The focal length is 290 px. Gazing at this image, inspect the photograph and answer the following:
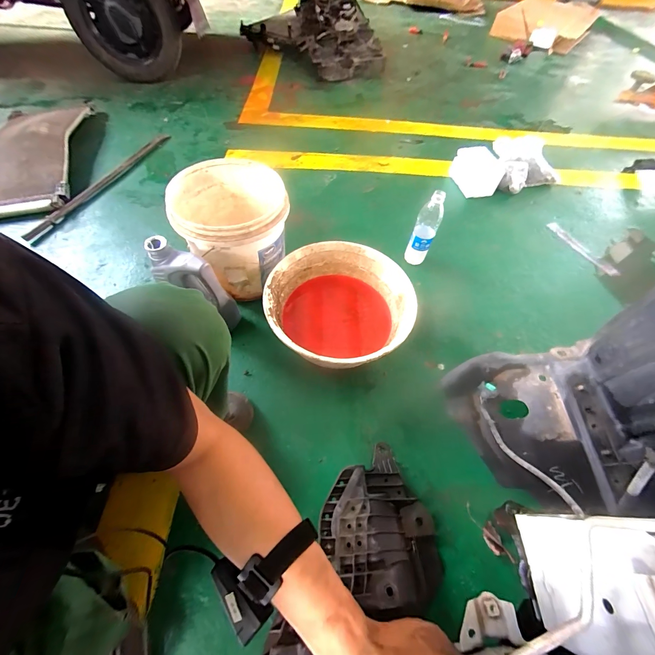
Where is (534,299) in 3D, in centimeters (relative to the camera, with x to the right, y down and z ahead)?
(62.2, -8.5, 86.7)

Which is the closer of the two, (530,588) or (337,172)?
(530,588)

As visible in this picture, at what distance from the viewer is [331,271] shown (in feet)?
2.64

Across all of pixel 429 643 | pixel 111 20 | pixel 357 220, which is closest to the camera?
pixel 429 643

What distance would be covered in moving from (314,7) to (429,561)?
236.2 cm

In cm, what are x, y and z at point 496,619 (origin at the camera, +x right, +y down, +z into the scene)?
(18.3, 31.6, 31.2)

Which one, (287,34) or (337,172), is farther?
(287,34)

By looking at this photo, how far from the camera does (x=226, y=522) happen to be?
0.905ft

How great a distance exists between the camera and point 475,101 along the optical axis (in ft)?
5.05

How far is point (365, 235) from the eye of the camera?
38.55 inches

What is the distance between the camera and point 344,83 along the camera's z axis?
1564 mm

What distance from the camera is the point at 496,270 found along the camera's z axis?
3.003 ft

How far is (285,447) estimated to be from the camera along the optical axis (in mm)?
612

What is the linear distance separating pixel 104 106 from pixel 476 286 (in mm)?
1711

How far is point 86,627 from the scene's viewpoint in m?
0.36

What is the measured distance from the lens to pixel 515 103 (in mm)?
1531

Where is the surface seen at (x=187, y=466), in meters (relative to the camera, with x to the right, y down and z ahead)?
(-0.136, 0.135, 0.280)

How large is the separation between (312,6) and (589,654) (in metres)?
2.39

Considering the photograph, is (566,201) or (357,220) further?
(566,201)

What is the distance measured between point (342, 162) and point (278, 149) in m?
0.28

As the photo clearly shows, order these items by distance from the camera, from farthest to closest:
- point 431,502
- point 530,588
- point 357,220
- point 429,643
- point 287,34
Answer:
1. point 287,34
2. point 357,220
3. point 431,502
4. point 530,588
5. point 429,643

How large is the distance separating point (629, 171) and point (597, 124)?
63.9 cm

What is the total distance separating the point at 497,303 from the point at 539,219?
467mm
